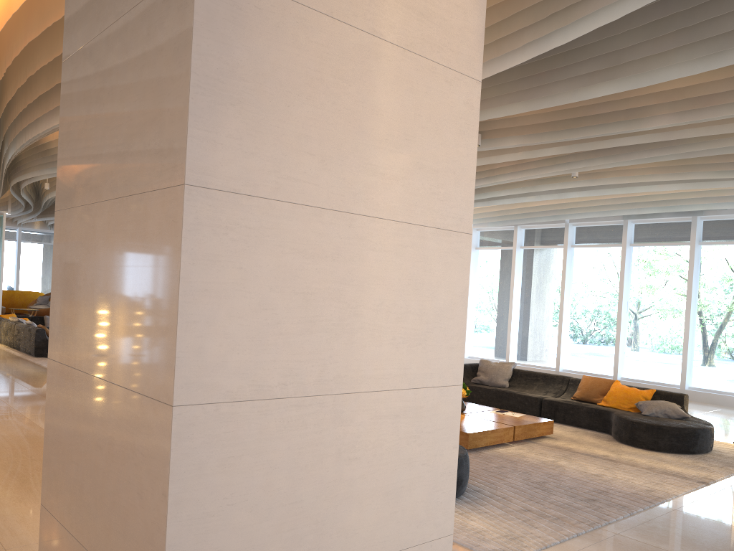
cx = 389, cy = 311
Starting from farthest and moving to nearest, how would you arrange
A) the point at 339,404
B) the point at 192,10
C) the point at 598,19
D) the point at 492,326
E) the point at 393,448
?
the point at 492,326
the point at 598,19
the point at 393,448
the point at 339,404
the point at 192,10

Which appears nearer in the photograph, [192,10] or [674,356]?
[192,10]

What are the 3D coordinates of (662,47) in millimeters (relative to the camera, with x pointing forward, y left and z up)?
(5024, -2163, 2089)

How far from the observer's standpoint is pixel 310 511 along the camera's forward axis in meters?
2.14

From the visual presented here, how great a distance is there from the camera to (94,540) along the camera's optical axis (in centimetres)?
222

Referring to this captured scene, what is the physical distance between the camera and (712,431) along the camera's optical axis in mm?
7412

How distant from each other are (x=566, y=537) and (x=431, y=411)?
2.46 metres

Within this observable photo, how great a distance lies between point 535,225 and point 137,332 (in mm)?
13711

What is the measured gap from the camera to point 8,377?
9.95 m

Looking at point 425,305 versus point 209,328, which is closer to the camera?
point 209,328

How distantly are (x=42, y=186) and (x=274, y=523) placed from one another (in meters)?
15.9

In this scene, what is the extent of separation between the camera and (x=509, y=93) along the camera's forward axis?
631 cm

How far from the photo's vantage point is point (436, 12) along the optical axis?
2415mm

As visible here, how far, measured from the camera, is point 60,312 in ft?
8.51

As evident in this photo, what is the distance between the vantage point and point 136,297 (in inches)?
79.1

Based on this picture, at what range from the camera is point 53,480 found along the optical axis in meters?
2.60

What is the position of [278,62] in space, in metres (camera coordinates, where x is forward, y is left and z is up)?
(1.96, 0.34, 0.77)

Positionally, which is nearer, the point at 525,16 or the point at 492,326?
the point at 525,16

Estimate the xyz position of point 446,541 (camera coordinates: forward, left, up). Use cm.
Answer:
(263, -24, -95)

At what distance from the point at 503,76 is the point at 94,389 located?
16.9 ft

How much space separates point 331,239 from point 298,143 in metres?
0.33

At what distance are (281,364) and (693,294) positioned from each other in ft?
38.9

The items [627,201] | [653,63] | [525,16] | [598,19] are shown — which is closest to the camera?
[598,19]
